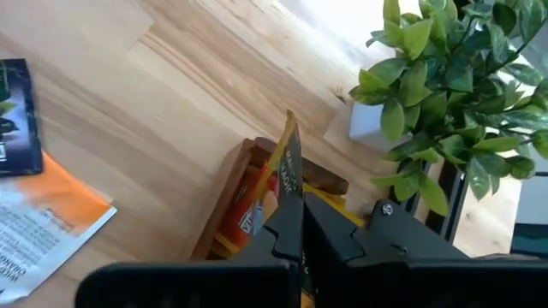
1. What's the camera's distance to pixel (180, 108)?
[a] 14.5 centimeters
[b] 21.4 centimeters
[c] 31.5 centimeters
[b] 21.4 centimeters
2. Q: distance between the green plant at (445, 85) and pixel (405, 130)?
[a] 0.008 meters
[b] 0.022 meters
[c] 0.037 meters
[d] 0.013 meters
[c] 0.037 meters
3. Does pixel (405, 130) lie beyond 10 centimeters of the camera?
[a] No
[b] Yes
[b] Yes
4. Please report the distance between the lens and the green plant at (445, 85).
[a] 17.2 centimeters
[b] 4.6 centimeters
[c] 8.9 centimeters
[a] 17.2 centimeters
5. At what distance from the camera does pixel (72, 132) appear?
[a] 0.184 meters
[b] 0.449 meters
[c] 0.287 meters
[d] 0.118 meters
[a] 0.184 meters
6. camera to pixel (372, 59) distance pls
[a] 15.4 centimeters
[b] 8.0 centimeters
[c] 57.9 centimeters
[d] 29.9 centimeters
[d] 29.9 centimeters
